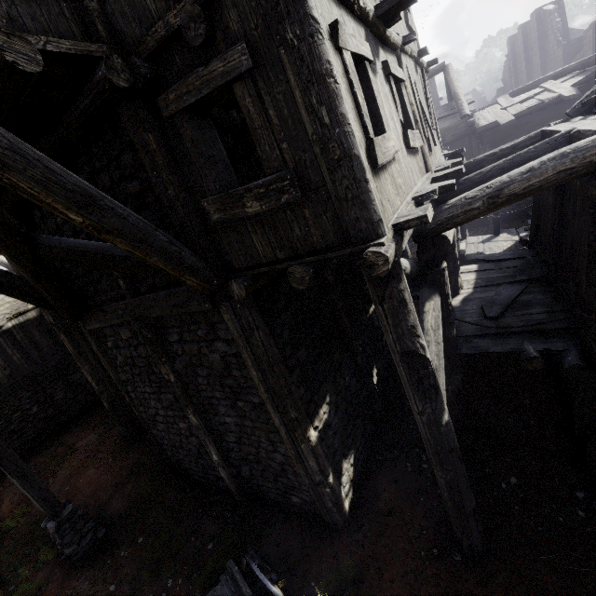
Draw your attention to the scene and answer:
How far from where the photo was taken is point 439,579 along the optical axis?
15.2ft

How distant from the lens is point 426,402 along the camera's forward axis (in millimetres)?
3756

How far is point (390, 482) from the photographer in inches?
245

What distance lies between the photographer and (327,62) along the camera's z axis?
2.72 m

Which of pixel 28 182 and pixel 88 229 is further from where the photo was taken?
pixel 88 229

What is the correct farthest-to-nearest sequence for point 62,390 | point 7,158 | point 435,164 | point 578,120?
point 62,390
point 435,164
point 578,120
point 7,158

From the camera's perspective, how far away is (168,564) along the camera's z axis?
6195 millimetres

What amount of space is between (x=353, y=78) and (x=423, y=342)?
3.06m

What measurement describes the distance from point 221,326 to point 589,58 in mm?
18407

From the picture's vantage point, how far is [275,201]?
11.2ft

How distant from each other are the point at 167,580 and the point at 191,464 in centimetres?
219

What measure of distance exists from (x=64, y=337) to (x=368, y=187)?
9.51 metres

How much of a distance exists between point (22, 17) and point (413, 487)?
28.7 feet

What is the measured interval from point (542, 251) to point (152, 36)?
920cm

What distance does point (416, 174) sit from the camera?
565 cm

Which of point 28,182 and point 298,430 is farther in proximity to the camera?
point 298,430

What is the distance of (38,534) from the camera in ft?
25.8

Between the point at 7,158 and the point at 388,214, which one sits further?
the point at 388,214

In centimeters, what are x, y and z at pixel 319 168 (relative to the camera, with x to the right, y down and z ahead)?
(23, -136, 313)

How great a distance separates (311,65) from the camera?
271cm

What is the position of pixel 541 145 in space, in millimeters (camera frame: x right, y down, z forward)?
(4405, -2754, 5391)

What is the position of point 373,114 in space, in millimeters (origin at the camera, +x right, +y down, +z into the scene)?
(1037, -2512, 4070)

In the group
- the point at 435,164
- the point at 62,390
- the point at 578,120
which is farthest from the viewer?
the point at 62,390
